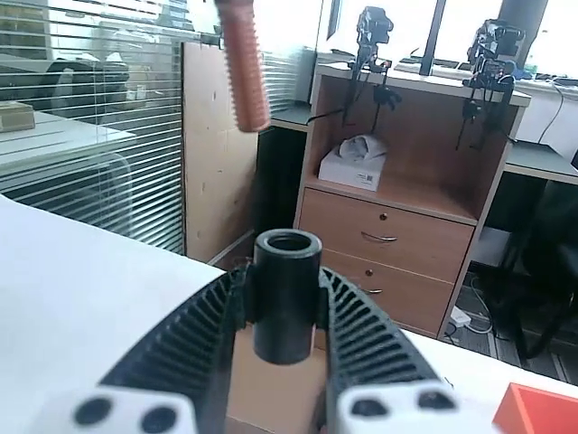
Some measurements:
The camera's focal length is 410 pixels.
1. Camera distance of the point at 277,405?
I'd say 34.0 cm.
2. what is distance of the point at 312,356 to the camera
Somewhere near 39.8 cm.
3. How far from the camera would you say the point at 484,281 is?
Somewhere near 185.2 cm.
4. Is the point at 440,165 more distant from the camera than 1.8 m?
No
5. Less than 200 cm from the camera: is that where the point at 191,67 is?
Yes
